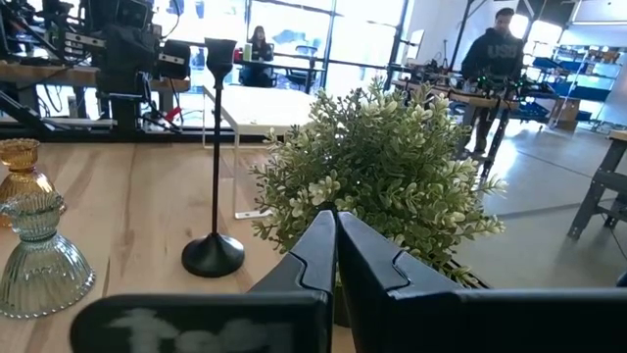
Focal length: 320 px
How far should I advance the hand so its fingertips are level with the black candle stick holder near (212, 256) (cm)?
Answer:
Approximately 19.8 cm.
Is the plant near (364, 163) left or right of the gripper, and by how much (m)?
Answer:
Right: 0.025 m.
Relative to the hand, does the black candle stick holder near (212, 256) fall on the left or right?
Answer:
Left.
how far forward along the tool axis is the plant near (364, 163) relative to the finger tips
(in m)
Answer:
Approximately 0.110 m.
